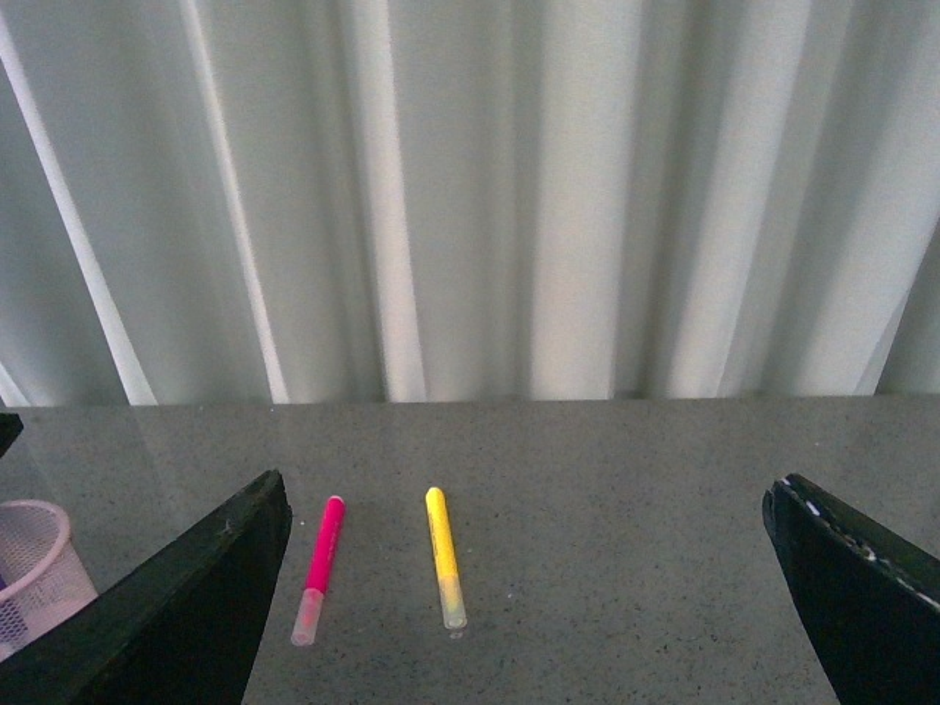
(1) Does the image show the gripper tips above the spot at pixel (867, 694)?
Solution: Yes.
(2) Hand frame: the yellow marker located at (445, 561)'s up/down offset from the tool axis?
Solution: 0.287 metres down.
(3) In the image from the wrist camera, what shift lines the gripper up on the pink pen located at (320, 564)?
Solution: 0.123 metres to the left, 0.289 metres down.
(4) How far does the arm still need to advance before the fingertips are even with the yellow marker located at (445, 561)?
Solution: 0.233 metres.
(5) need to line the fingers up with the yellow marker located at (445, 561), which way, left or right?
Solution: Left.
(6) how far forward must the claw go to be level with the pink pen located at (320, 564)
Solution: 0.231 metres.
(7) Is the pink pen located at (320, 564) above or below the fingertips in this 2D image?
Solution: Below.
